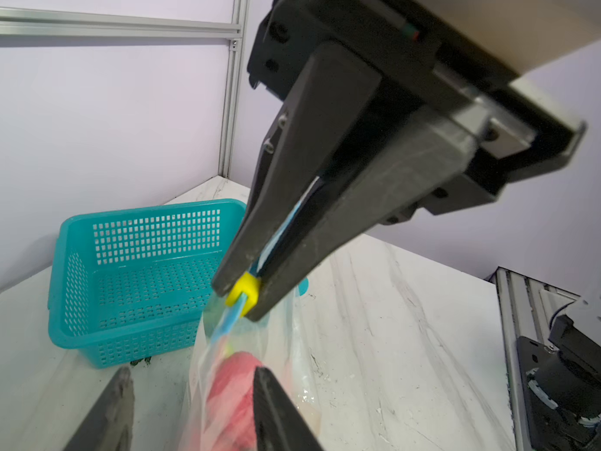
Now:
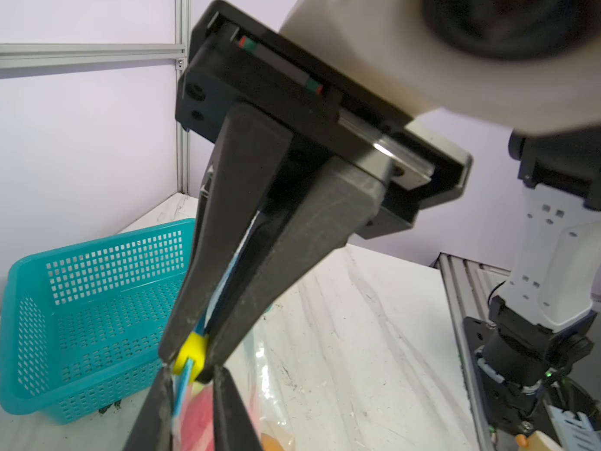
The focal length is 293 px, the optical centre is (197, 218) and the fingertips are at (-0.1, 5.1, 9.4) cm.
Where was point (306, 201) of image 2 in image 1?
[385, 149]
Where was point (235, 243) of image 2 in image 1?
[305, 184]
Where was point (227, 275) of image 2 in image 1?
[291, 218]
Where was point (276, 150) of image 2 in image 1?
[362, 92]
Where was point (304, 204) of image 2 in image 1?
[383, 152]
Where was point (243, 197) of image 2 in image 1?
[320, 139]
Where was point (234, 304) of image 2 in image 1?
[294, 248]
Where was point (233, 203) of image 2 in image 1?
[309, 144]
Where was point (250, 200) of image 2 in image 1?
[326, 143]
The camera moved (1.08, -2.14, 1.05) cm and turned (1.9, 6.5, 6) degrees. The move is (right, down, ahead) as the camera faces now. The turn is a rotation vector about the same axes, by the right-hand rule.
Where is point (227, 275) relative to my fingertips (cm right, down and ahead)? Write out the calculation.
Same point in image 1: (291, 218)
Lens distortion: small
Corrected for the turn = (291, 218) rotated by (-1.9, -6.5, -6) degrees = (256, 220)
Disparity in y = 220 - 275 = -55 px
Pixels from centre = 220 - 218 = 2 px
Depth = (focal length * move down - pixels from centre * move ahead) / disparity = (293 * (-2.14) - 2 * 1.05) / (-55) = (-627.02 - 2.1) / (-55) = -629.12 / (-55) = 11.4 cm
Right of the camera = (x - centre x) * depth / focal length = (227 - 197) * 11.4 / 293 = 1.2 cm
Down from the camera = (y - centre y) * depth / focal length = (275 - 218) * 11.4 / 293 = 2.2 cm
Offset = (right, down, depth) - fingertips = (1.2, 2.2, 11.4) - (-0.1, 5.1, 9.4) = (1.3, -2.9, 2.0) cm
Between the fingers? no
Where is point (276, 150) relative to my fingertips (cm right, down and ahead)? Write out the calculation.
Same point in image 1: (362, 92)
Lens distortion: small
Corrected for the turn = (362, 92) rotated by (-1.9, -6.5, -6) degrees = (306, 96)
Disparity in y = 96 - 150 = -54 px
Pixels from centre = 96 - 218 = -122 px
Depth = (focal length * move down - pixels from centre * move ahead) / disparity = (293 * (-2.14) - (-122) * 1.05) / (-54) = (-627.02 - (-128.1)) / (-54) = -498.92 / (-54) = 9.2 cm
Right of the camera = (x - centre x) * depth / focal length = (276 - 197) * 9.2 / 293 = 2.5 cm
Down from the camera = (y - centre y) * depth / focal length = (150 - 218) * 9.2 / 293 = -2.1 cm
Offset = (right, down, depth) - fingertips = (2.5, -2.1, 9.2) - (-0.1, 5.1, 9.4) = (2.6, -7.2, -0.2) cm
Between the fingers? no
